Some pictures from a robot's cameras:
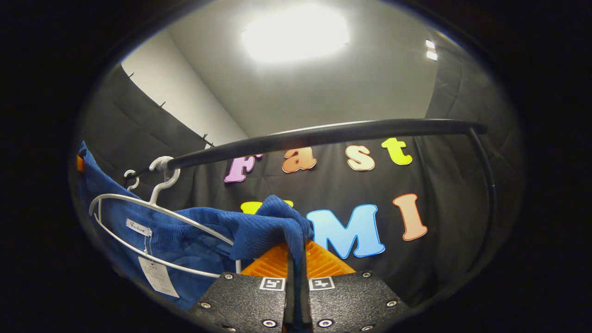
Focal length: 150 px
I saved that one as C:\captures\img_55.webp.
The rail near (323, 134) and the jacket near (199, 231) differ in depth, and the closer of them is the rail.
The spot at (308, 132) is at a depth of 4.6 in.
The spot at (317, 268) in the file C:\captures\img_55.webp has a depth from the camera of 3.3 in.
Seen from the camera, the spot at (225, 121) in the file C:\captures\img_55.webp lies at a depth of 77.2 in.
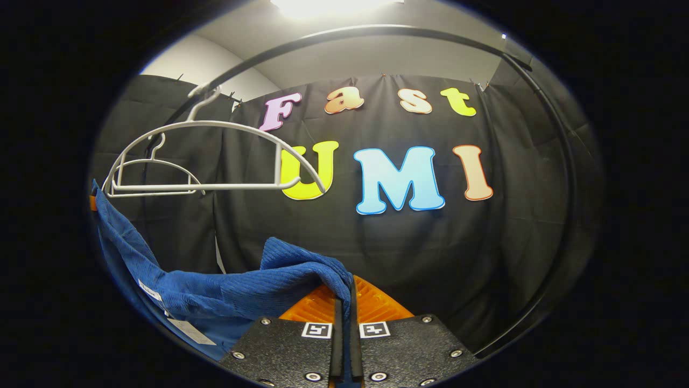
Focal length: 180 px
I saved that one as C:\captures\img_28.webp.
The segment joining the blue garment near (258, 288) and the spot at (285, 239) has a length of 25.4 in.
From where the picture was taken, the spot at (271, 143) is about 34.8 in away.
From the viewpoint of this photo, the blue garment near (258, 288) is 4.3 in away.
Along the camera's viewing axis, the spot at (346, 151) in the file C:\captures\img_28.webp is 29.9 in out.
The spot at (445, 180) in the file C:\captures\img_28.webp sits 24.7 in from the camera.
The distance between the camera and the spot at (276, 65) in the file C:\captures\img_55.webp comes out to 53.7 in.
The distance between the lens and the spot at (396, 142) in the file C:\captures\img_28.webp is 28.0 in.
